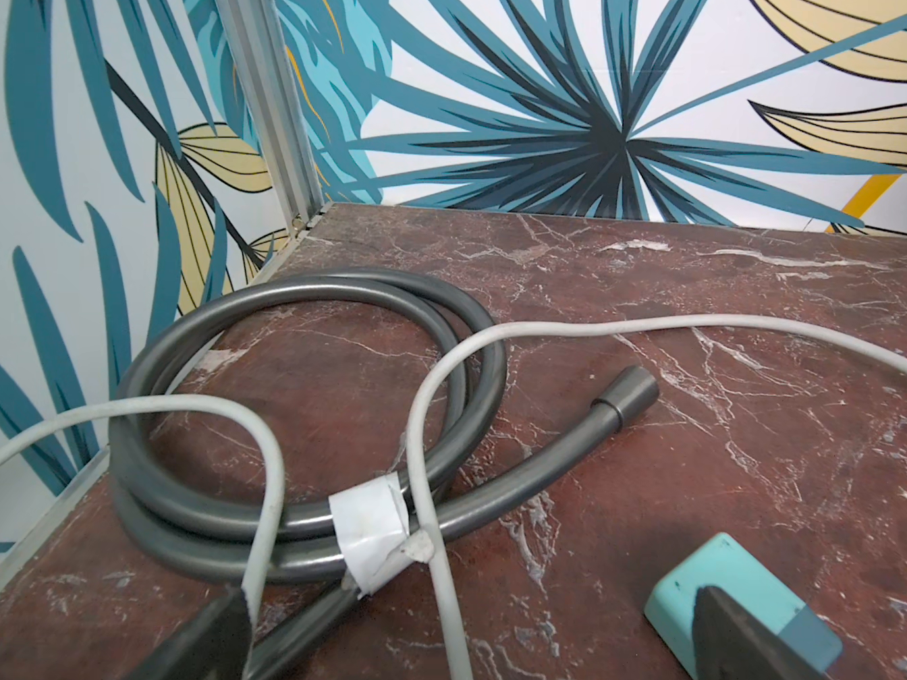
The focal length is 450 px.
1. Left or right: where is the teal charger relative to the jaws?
Right.
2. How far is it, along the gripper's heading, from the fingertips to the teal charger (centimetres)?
5.2 cm.
